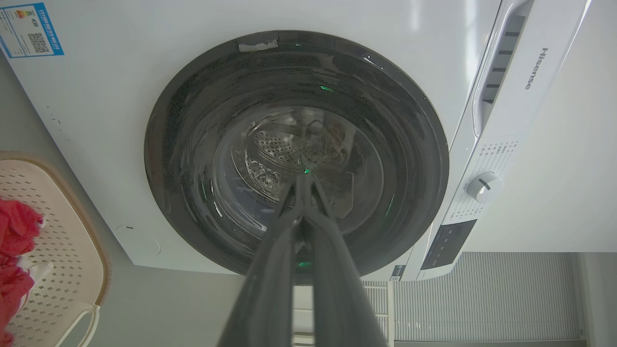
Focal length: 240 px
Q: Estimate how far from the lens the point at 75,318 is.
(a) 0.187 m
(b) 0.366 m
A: (b) 0.366 m
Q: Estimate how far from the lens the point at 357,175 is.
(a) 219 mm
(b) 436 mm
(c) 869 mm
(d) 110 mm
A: (b) 436 mm
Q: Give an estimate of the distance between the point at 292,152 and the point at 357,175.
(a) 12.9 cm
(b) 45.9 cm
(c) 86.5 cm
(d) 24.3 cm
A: (a) 12.9 cm
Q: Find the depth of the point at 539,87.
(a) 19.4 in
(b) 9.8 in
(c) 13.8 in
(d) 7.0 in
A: (c) 13.8 in
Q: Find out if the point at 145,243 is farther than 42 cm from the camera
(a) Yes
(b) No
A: (a) Yes
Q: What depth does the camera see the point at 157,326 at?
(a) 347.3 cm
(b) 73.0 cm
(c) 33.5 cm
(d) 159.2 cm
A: (b) 73.0 cm
